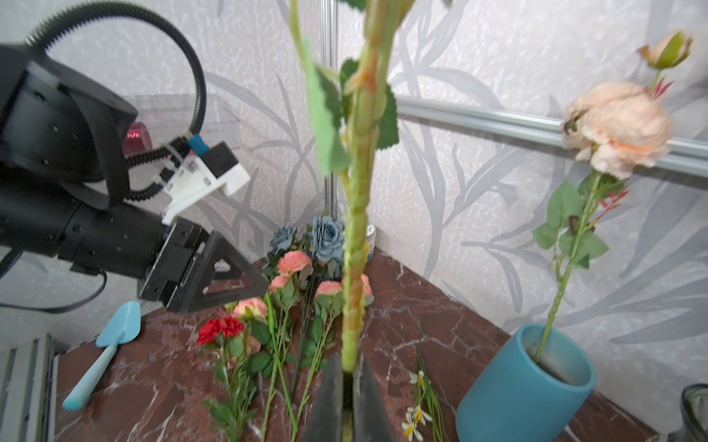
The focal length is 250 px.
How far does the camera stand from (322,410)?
0.067 metres

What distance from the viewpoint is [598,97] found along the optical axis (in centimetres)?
27.8

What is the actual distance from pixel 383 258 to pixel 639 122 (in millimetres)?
554

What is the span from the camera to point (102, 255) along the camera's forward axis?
0.194 meters

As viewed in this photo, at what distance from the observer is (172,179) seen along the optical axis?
9.40 inches

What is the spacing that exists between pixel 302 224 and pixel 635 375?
0.812 m

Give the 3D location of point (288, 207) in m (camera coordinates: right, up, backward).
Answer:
(-0.183, 0.045, -0.794)

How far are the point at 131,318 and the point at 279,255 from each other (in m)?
0.322

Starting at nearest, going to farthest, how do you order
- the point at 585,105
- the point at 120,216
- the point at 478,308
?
1. the point at 120,216
2. the point at 585,105
3. the point at 478,308

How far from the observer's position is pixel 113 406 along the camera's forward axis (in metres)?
0.408

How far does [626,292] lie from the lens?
398 millimetres

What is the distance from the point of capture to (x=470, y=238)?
22.18 inches

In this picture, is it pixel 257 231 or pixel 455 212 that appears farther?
pixel 257 231

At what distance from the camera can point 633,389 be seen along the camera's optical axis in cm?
42.5

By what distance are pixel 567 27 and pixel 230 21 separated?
23.37 inches

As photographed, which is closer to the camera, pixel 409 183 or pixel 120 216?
pixel 120 216

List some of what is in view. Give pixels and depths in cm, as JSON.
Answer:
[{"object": "blue vase", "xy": [525, 386], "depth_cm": 26.5}]

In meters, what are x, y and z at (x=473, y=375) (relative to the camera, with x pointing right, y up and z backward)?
(0.238, -0.266, -0.464)
